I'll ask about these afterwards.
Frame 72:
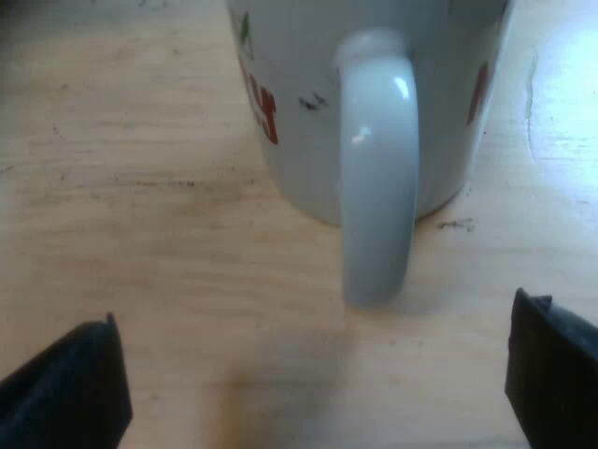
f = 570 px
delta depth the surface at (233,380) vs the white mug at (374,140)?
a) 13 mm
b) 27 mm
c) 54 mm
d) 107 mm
c

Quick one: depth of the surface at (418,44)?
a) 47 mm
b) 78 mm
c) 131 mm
c

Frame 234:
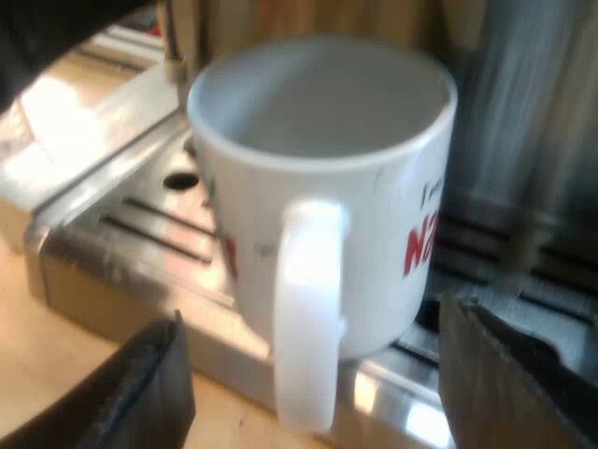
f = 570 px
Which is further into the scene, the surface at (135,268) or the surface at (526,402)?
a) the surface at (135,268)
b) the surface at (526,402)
a

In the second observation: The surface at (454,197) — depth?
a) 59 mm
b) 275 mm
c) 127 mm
b

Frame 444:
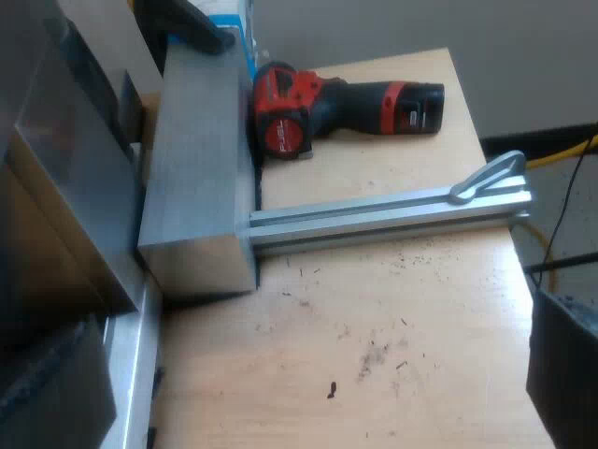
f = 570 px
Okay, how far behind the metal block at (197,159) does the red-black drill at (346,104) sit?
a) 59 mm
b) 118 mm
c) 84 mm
c

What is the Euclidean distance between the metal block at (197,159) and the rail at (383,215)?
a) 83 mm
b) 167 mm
b

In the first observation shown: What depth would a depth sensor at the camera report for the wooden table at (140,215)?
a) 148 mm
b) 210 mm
b

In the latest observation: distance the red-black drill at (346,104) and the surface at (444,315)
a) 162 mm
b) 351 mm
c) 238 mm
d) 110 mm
c

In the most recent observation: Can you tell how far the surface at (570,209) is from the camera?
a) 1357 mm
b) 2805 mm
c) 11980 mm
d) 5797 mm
a

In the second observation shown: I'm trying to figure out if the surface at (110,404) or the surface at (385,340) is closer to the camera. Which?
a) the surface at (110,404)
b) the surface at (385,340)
a

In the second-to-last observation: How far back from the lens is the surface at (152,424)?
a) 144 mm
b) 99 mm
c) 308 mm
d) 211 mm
b

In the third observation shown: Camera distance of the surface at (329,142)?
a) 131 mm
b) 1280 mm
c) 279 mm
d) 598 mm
d

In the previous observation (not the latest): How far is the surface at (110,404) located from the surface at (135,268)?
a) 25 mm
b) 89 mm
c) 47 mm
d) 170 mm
d

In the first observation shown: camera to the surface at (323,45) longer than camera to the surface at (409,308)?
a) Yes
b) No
b

